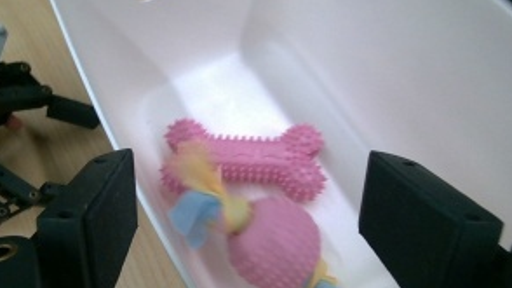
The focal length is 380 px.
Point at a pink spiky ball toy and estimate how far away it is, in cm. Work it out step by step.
Location: (277, 250)
Endpoints: (242, 279), (292, 201)
Span in the image = √((292 - 242)² + (279 - 201)²) = 93 px
True span ≈ 5.6 cm
Depth = focal length × true span / span in the image = 380 × 5.6 / 93 = 22.9 cm
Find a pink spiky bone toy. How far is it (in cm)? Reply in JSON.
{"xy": [246, 159], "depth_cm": 26.3}
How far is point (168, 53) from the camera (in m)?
0.305
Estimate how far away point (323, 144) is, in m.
0.298
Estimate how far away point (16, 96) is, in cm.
25.6
